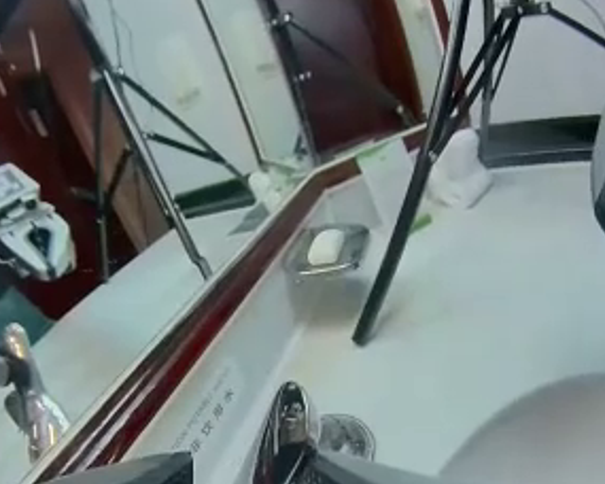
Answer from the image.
Input: How far away from the viewer does the surface at column 243, row 400 sit?
Options: 264 millimetres | 538 millimetres
Output: 264 millimetres
Input: please estimate depth for the surface at column 240, row 294
Options: 61 millimetres | 130 millimetres | 276 millimetres | 588 millimetres
Output: 276 millimetres
Input: Please determine how far apart the surface at column 15, row 192 and the surface at column 1, row 215 are.
Options: 40 millimetres | 11 millimetres | 20 millimetres | 6 millimetres
Output: 40 millimetres
Input: Is the surface at column 504, row 223 set back farther from the camera than the surface at column 162, row 281?
Options: No | Yes
Output: No
Input: Please report the distance between the lens and the surface at column 1, row 215.
Options: 455 millimetres | 317 millimetres
Output: 317 millimetres
